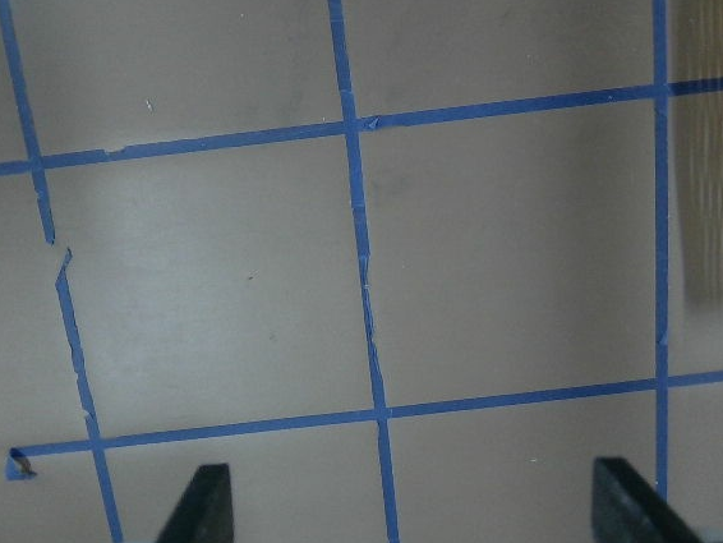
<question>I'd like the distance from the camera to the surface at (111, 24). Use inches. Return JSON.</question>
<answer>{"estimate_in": 17.0}</answer>
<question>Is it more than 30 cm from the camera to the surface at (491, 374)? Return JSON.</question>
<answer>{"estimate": true}</answer>
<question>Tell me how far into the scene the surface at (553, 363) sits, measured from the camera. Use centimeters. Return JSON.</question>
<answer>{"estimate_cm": 49.7}</answer>
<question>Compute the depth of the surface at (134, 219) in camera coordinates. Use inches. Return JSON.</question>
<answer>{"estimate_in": 18.3}</answer>
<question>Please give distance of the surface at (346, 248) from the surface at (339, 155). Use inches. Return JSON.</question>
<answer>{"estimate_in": 2.9}</answer>
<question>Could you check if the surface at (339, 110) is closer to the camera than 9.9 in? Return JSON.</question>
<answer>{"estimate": false}</answer>
